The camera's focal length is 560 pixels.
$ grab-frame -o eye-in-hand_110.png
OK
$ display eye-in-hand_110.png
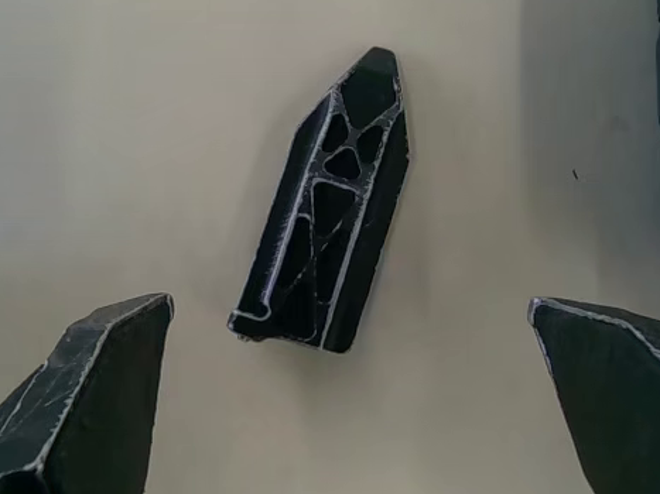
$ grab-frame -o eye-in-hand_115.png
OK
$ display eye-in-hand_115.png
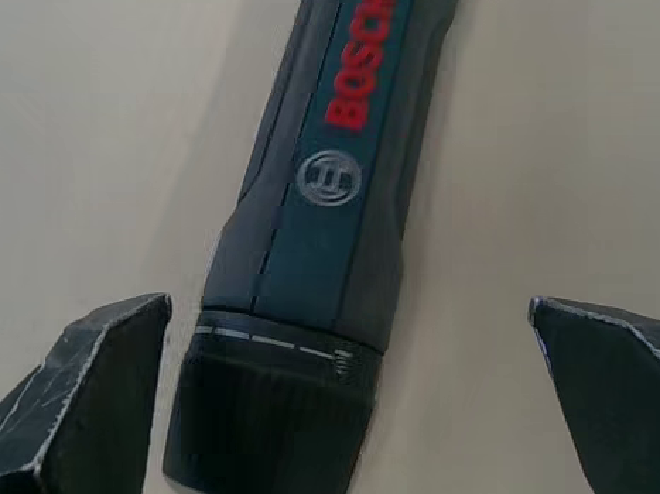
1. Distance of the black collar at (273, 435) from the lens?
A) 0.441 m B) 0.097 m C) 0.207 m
B)
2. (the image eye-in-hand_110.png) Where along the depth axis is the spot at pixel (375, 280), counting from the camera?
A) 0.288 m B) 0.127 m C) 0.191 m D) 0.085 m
B)
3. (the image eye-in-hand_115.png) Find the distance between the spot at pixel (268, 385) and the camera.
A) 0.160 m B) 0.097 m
B)
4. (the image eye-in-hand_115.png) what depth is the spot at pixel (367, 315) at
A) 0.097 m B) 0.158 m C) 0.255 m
A)
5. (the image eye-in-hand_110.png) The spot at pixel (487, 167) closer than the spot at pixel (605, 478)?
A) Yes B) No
B)
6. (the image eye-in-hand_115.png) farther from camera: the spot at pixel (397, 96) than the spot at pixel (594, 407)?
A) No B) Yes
B)
